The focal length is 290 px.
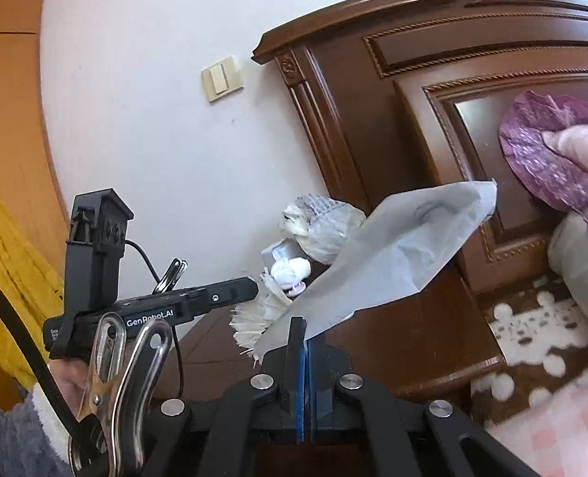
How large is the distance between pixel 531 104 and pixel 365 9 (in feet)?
1.054

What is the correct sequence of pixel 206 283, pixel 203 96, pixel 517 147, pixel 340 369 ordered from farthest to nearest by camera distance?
1. pixel 206 283
2. pixel 203 96
3. pixel 517 147
4. pixel 340 369

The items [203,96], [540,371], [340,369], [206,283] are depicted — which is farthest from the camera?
[206,283]

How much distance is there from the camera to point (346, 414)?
0.065 metres

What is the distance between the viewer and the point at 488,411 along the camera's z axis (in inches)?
7.51

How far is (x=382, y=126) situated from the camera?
1.544ft

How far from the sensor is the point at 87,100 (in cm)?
65.3

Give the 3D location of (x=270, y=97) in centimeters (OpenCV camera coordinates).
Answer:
(-5.0, -29.1, 53.7)

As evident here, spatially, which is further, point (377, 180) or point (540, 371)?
point (377, 180)

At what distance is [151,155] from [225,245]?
305 millimetres

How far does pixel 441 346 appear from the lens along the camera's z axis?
0.217 m

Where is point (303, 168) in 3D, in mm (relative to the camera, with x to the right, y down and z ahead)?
(18, -142, 565)

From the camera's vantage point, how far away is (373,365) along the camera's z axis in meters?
0.233

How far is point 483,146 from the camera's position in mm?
317

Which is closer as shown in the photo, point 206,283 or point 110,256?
point 110,256

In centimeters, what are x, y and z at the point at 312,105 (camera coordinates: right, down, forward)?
(3.2, -24.3, 47.9)

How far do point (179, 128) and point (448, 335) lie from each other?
2.176 ft

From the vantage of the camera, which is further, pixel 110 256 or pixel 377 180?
pixel 377 180

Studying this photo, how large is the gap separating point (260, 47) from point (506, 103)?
0.433 meters

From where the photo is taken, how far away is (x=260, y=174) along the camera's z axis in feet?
1.945

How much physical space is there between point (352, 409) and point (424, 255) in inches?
3.17

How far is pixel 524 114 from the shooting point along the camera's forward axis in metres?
0.277

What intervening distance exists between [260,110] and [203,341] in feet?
1.493
